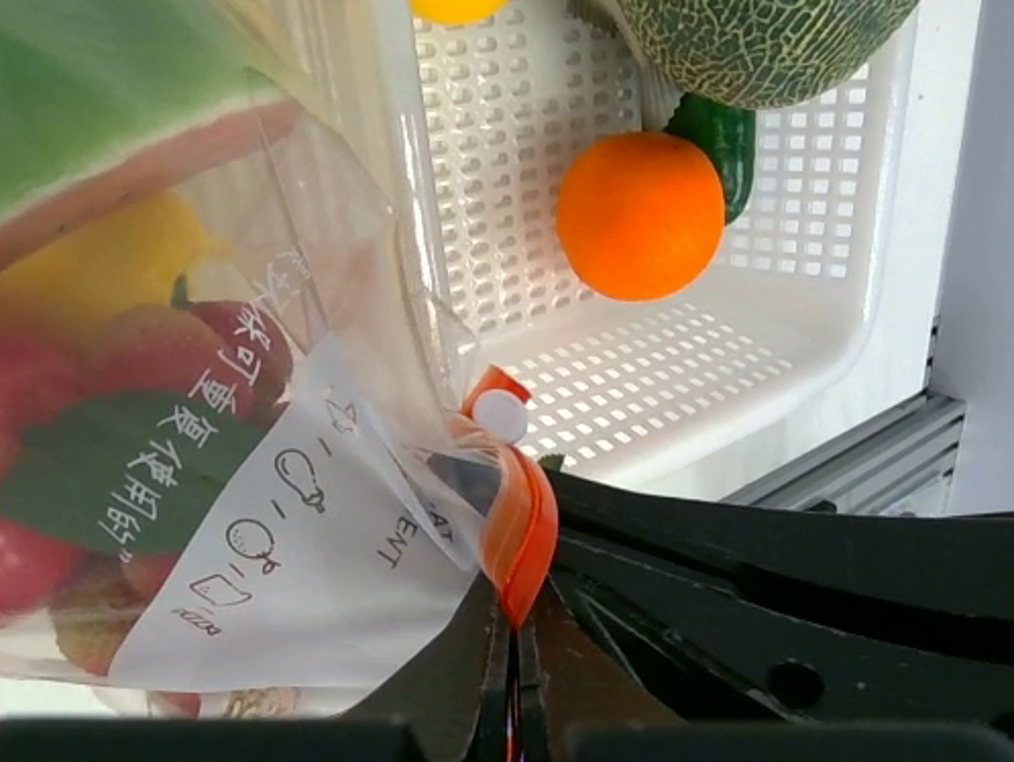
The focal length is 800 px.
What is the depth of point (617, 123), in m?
0.398
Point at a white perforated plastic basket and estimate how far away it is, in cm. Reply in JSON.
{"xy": [646, 388], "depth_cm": 38.7}
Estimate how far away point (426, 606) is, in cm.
15.1
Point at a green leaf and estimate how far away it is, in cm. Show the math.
Position in the image: (68, 475)
Opposite edges: (28, 430), (212, 503)
Span in the image = √((212 − 28)² + (503 − 430)²) = 198 px
Physical span ≈ 3.3 cm
Depth = focal length × physical span / span in the image = 800 × 3.3 / 198 = 13.3 cm
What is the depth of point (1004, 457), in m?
0.749
